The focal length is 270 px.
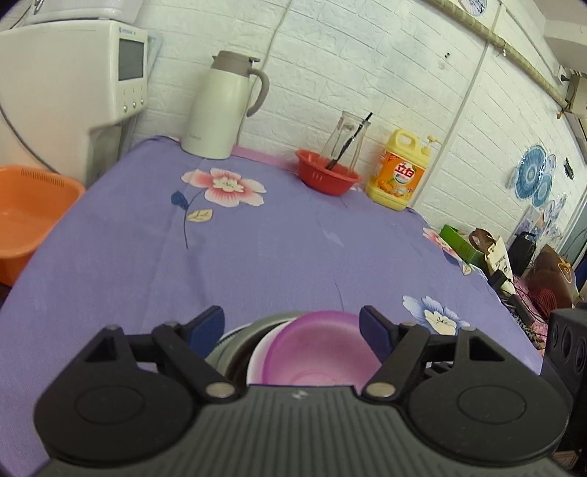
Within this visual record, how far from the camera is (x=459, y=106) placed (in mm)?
752

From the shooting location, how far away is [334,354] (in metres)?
0.181

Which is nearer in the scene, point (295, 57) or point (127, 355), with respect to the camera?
point (127, 355)

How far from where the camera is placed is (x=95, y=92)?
342 millimetres

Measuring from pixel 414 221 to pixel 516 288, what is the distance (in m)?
0.766

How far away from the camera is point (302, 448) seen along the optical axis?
4.2 centimetres

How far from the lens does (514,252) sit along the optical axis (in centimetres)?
123.2

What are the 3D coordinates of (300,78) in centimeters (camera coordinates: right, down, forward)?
(-0.6, -44.1, 63.4)

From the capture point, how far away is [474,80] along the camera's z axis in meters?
0.696

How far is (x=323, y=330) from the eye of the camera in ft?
0.584

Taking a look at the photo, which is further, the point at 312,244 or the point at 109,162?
the point at 109,162

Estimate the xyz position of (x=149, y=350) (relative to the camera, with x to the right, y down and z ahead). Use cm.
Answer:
(-5.5, 3.8, 8.2)

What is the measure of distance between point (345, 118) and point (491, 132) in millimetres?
707

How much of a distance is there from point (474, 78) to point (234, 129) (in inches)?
32.92

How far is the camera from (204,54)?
53.8 cm

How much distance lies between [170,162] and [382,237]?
1.504ft

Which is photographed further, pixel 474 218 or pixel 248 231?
pixel 474 218

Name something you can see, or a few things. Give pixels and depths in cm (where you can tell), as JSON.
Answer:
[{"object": "yellow detergent bottle", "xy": [398, 173], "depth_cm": 73.3}, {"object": "white jug", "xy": [220, 110], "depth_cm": 52.5}, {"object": "orange tub", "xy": [29, 213]}, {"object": "glass carafe", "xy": [345, 139]}, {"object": "red basin", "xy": [327, 176], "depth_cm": 61.9}, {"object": "worktop", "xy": [275, 239], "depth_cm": 39.0}]
